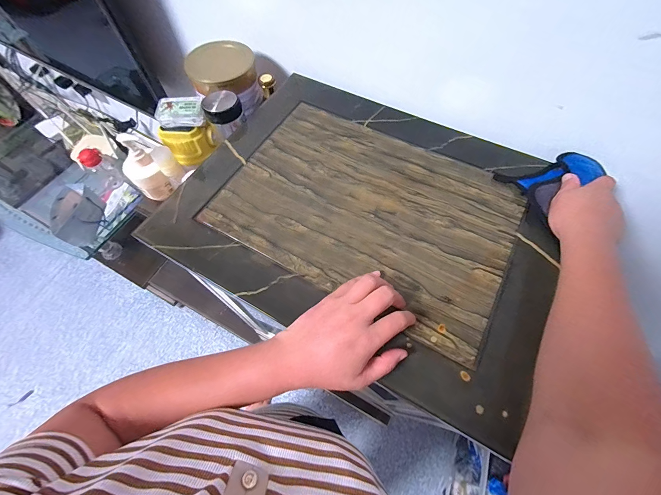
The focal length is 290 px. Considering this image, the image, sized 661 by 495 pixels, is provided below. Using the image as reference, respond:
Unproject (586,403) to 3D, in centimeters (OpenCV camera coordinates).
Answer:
(21.9, 13.4, 25.2)

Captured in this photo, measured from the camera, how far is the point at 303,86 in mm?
564

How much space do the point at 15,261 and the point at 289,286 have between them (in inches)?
81.80

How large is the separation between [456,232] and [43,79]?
1.693m

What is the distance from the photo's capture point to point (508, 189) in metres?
0.450

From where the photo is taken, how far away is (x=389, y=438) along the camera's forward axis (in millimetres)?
1233

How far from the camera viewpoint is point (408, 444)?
1235 mm

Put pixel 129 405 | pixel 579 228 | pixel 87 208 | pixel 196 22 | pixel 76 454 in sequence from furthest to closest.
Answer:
pixel 87 208, pixel 196 22, pixel 579 228, pixel 129 405, pixel 76 454

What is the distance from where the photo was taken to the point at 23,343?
4.604ft

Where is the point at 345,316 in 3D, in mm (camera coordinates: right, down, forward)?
(16, 75, 320)

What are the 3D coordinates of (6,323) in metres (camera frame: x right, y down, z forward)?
(-1.603, 0.375, 1.455)

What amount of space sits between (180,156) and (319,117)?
11.23 inches

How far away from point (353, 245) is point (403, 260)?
0.234ft

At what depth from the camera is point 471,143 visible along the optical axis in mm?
493

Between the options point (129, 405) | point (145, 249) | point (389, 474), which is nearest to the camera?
point (129, 405)

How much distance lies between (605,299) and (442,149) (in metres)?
0.306

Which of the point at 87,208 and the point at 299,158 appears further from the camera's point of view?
the point at 87,208

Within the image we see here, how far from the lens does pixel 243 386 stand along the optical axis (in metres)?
0.312

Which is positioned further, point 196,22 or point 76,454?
point 196,22

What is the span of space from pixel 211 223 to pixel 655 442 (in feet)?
1.646

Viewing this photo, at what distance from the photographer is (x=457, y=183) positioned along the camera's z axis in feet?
1.506

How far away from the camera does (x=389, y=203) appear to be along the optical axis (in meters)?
0.446

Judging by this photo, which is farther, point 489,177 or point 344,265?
point 489,177
